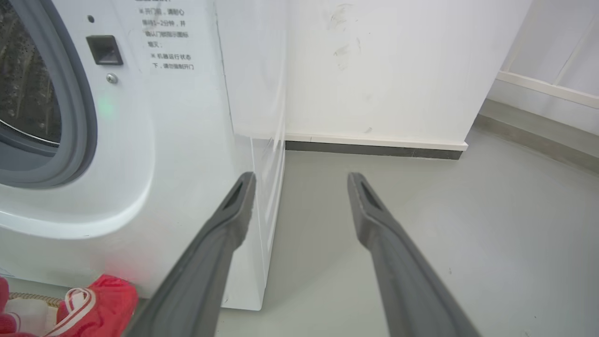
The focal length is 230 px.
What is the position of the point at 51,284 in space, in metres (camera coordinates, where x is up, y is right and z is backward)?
(-0.254, -0.524, -0.459)

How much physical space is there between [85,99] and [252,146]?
0.165 m

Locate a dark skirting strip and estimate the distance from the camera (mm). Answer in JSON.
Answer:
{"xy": [374, 150], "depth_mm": 908}

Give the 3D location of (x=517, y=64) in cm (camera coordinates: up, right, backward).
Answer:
(50.7, 109.7, -110.3)

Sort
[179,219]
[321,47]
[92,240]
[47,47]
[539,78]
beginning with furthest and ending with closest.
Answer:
[539,78], [321,47], [92,240], [179,219], [47,47]

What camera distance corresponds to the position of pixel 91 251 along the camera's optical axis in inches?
13.36

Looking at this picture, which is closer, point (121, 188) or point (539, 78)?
point (121, 188)

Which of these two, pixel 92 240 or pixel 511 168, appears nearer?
pixel 92 240

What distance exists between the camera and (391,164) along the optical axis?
87.9 centimetres

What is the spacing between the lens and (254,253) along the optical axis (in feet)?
1.117

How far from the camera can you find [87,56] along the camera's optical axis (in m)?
0.184

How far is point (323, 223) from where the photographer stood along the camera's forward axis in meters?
0.654

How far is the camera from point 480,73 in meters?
0.725

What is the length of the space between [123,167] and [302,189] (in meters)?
0.551

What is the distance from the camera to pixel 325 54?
0.722 m

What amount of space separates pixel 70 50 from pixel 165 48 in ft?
0.342

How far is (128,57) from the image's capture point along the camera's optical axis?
181mm

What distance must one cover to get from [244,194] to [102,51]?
0.192 metres
